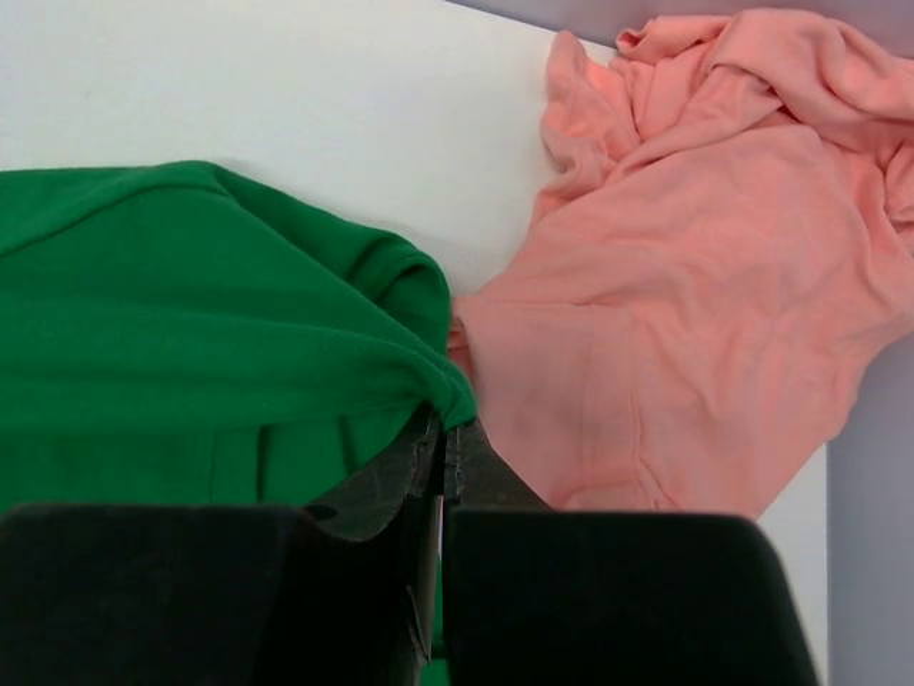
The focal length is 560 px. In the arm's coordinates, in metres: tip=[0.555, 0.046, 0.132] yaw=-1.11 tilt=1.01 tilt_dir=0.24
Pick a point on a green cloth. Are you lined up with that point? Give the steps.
Green cloth: pixel (217, 342)
Spot straight below the gripper: (375, 403)
Gap right in the image ≈ -0.063 m
Gap up in the image ≈ 0.021 m
Image right, in the arm's axes = (cos(yaw), sin(yaw)) = (cos(-1.11), sin(-1.11)) = (0.445, -0.896)
Image up, in the arm's axes = (-sin(yaw), cos(yaw)) = (0.896, 0.445)
Move = gap right × image right + gap up × image up = -0.063 × (0.445, -0.896) + 0.021 × (0.896, 0.445) = (-0.009, 0.066) m
Goal = tip + move = (0.555, 0.046) + (-0.009, 0.066) = (0.546, 0.112) m
Length of the move = √((-0.009)² + 0.066²) = 0.067 m
Lined up (within 0.02 m)? 0.067 ≥ 0.02, so no
